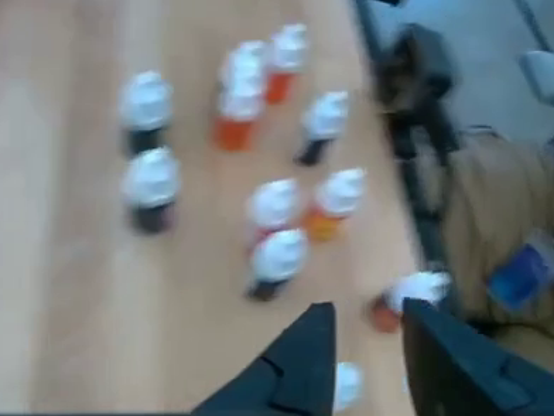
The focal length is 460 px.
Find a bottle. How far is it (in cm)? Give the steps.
Position in the image: (337, 200)
Endpoints: (318, 189), (350, 216)
Size in the image = sqrt((350 - 318)^2 + (216 - 189)^2) = 42 px
Real size: about 2.0 cm
Distance from the camera = focal length * real size / size in the image = 460 * 2.0 / 42 = 21.9 cm
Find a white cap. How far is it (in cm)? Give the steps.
Position in the image: (147, 91)
Endpoints: (146, 72), (146, 129)
Size in the image = 129 - 72 = 57 px
Real size: about 2.4 cm
Distance from the camera = focal length * real size / size in the image = 460 * 2.4 / 57 = 19.4 cm
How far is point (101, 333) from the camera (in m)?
0.18
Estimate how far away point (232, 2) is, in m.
0.31
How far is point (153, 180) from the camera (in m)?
0.18
